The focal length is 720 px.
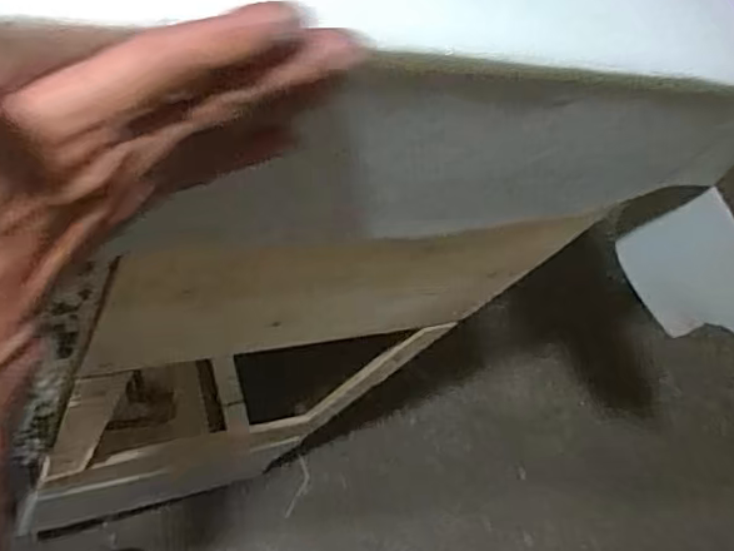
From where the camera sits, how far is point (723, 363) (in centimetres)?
117.9

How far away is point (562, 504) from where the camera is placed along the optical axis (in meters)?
1.17

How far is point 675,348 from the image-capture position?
1.20m

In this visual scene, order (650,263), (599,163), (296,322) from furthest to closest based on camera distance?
(650,263) > (296,322) > (599,163)

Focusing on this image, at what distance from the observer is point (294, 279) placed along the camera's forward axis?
481mm

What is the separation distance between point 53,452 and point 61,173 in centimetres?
54.9

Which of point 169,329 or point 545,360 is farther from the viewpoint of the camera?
point 545,360

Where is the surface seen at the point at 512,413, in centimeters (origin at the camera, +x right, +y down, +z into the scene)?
(25.2, 24.0, 124.2)

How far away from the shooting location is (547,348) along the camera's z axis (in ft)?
4.14

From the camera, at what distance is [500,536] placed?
45.93 inches

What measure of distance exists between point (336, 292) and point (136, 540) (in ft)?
2.84

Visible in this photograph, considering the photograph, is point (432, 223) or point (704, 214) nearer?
point (432, 223)

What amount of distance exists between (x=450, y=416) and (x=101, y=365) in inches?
31.55

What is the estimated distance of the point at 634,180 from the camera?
0.48m

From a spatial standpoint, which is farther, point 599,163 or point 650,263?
point 650,263

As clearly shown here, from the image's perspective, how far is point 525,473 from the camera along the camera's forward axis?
1204 millimetres

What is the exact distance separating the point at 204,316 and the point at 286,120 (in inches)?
9.25

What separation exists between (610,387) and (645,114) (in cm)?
91.8

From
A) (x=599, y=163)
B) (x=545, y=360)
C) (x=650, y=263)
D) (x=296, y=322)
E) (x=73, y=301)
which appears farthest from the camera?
(x=545, y=360)

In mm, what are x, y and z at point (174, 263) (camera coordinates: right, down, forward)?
(-105, -7, 396)

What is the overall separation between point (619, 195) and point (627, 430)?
0.81 meters

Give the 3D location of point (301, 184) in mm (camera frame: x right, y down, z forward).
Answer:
(-32, -44, 351)

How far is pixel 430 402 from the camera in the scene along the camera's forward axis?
4.066 ft
